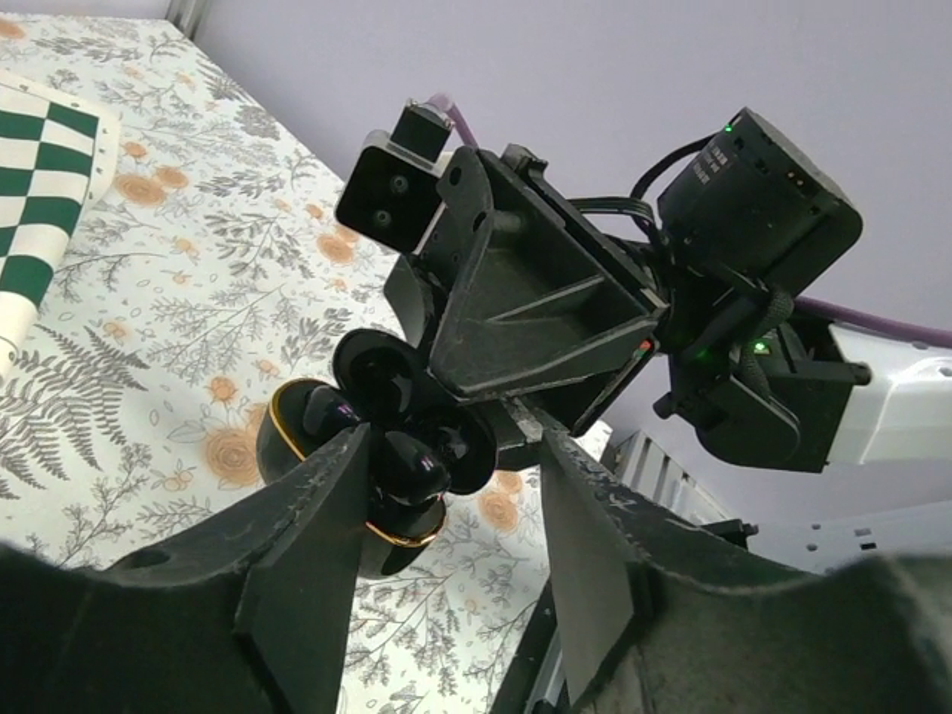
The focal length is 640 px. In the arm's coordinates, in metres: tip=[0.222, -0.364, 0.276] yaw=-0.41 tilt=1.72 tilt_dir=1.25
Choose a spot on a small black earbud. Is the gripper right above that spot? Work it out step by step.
Small black earbud: at (329, 417)
Going straight down, the gripper lands at: (440, 456)
Offset right in the image: about -0.025 m
Offset up in the image: about 0.005 m
Image right, in the arm's axes = (cos(yaw), sin(yaw)) = (cos(-0.41), sin(-0.41)) = (0.917, -0.399)
Image up, in the arm's axes = (-sin(yaw), cos(yaw)) = (0.399, 0.917)
Move = offset right * image right + offset up * image up = -0.025 * (0.917, -0.399) + 0.005 * (0.399, 0.917) = (-0.021, 0.015) m
Target = tip + move = (0.222, -0.364) + (-0.021, 0.015) = (0.201, -0.349) m
Distance to move = sqrt((-0.021)^2 + 0.015^2) = 0.026 m
Lined up (within 0.02 m)? 0.026 >= 0.02, so no
